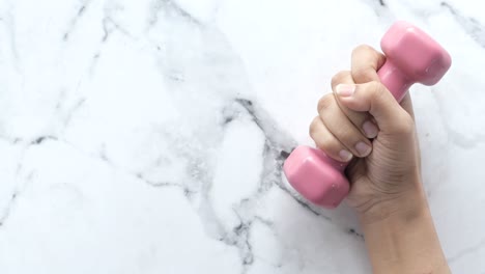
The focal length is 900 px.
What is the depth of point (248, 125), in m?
0.815
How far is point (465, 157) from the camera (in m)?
0.822
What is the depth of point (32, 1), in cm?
81.2
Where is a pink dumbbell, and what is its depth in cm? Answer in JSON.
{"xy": [397, 79], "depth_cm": 75.0}
